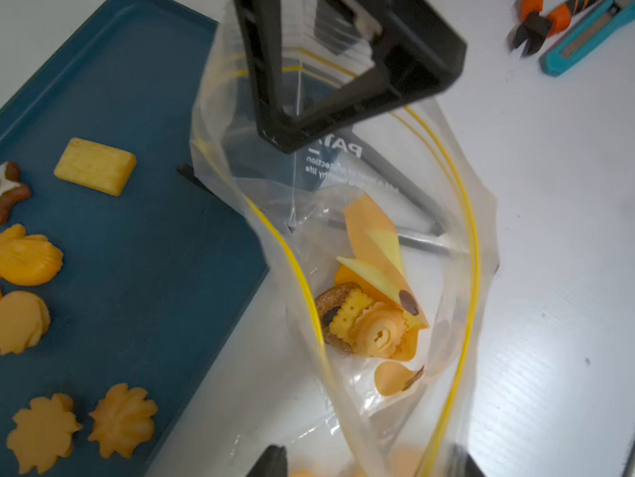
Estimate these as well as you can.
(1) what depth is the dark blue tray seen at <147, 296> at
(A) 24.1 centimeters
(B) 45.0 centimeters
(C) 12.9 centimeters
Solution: A
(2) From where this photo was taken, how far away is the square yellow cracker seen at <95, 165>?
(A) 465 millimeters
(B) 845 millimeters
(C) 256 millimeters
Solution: C
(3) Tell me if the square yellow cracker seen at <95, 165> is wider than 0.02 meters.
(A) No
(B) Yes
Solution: B
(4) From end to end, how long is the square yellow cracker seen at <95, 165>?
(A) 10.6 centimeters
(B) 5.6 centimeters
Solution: B
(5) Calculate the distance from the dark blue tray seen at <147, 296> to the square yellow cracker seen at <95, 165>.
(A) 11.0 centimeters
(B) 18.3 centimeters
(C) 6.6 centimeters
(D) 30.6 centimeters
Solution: A
